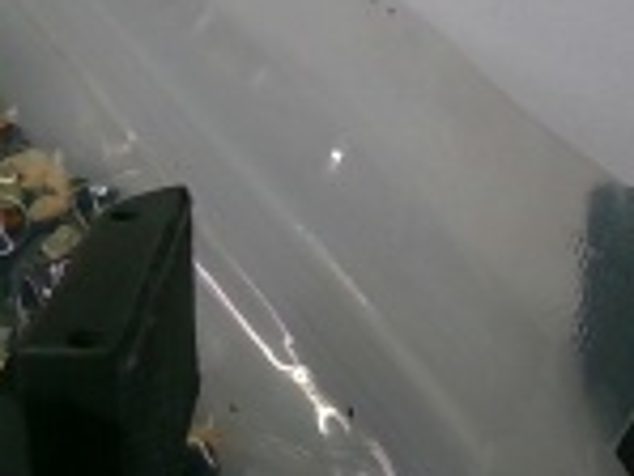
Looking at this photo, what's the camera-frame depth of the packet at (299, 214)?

0.113 meters

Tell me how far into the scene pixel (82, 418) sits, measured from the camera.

0.068 meters

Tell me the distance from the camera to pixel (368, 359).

0.097 meters

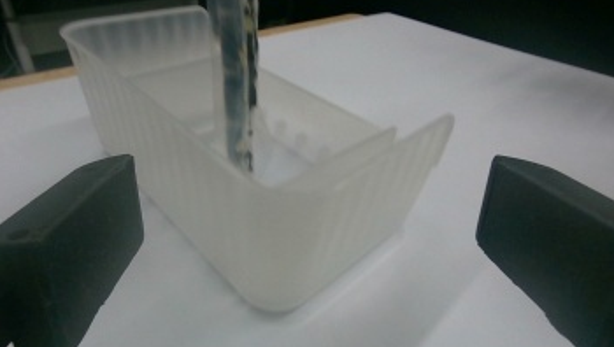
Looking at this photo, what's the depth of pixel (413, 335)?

0.197 meters

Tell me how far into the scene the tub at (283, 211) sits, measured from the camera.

0.139 meters

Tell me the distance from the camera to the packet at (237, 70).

0.157 meters

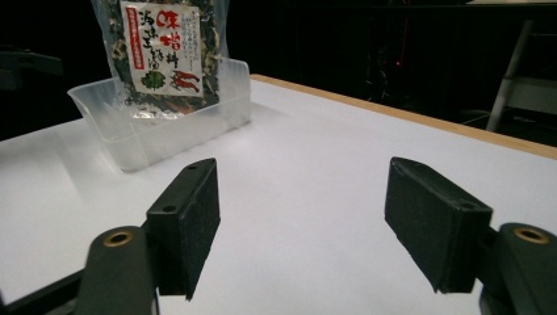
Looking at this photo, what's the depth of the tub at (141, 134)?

0.354 meters

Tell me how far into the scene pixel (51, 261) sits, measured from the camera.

0.253 meters

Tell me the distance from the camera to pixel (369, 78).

1.794 meters

